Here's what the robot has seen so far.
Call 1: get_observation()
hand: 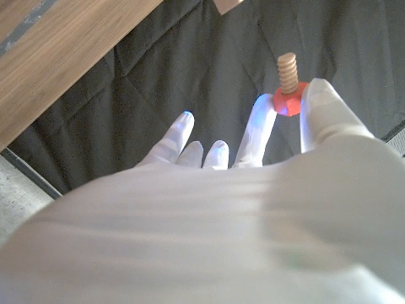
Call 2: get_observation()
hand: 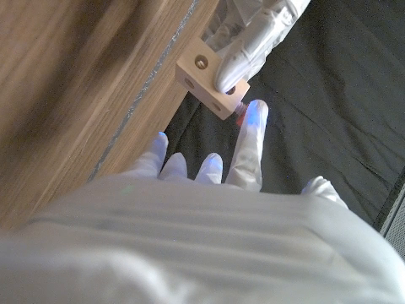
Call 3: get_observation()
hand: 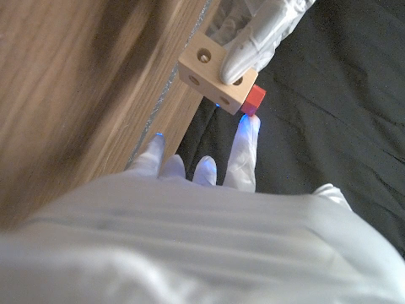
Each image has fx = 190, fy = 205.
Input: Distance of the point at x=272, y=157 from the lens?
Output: 22.9 in
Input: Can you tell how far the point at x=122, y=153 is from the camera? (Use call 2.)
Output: 16.8 in
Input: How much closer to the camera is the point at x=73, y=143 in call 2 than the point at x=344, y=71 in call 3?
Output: 12.2 in
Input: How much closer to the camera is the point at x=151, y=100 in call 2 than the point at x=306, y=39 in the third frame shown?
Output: 7.2 in
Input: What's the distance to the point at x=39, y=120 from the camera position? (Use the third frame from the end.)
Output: 21.7 in
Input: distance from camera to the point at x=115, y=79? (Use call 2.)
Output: 11.1 in
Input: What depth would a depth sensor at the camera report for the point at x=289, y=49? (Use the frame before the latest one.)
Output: 24.9 in
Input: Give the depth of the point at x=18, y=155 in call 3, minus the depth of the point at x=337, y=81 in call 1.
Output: -17.2 in
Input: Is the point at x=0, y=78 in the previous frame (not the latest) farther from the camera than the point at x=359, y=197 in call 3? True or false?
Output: false
